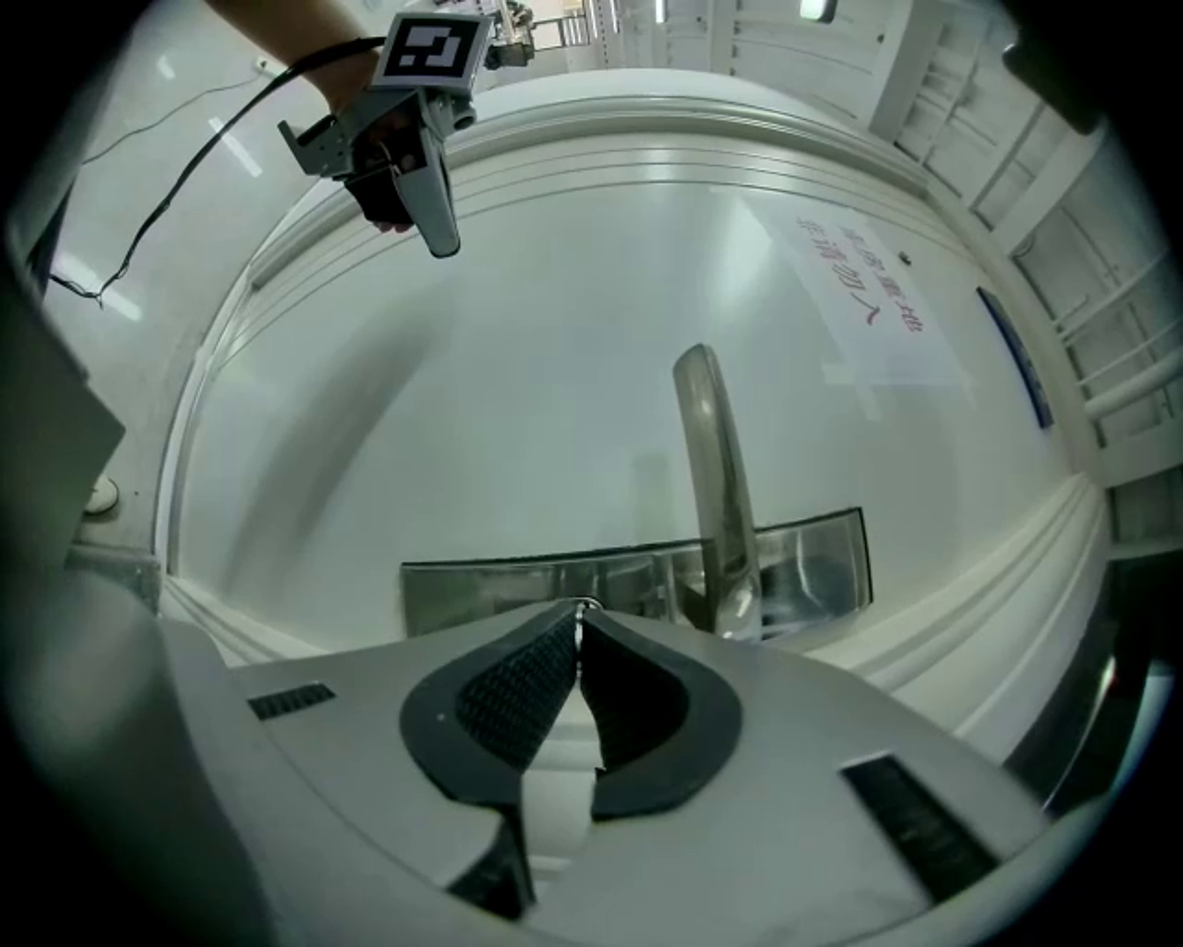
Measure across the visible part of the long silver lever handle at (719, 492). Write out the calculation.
Real size ≈ 2.0 cm
Edge pixels: (698, 495), (748, 489)
Apparent size = √((748 - 698)² + (495 - 489)²) = 50 px
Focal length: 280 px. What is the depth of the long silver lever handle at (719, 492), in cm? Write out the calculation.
Distance from the camera = focal length × real size / apparent size = 280 × 2.0 / 50 = 11.2 cm
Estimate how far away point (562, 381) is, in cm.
20.0
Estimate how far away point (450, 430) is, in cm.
20.0
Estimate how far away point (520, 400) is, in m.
0.200
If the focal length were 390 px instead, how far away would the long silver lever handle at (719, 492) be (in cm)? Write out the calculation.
Distance from the camera = focal length × real size / apparent size = 390 × 2.0 / 50 = 15.6 cm
